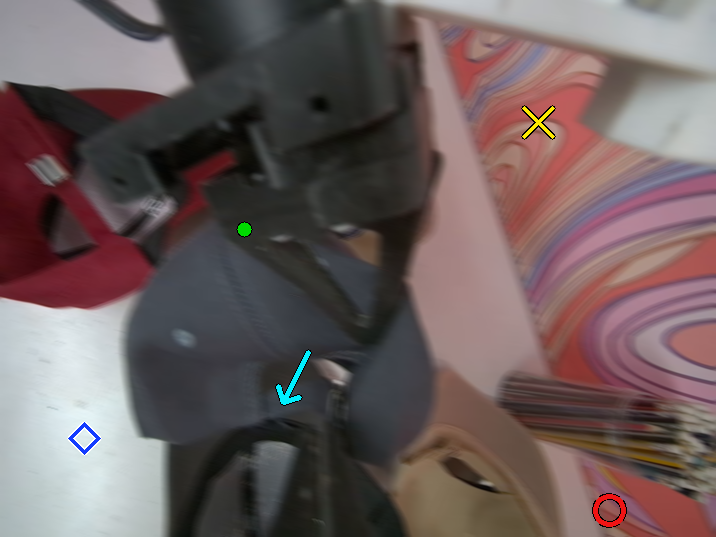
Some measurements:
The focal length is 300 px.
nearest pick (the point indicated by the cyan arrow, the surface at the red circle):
the point indicated by the cyan arrow
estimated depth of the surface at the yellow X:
48.8 cm
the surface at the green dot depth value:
9.3 cm
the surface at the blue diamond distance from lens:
26.0 cm
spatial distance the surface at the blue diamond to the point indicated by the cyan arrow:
25.6 cm
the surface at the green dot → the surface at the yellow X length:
53.3 cm
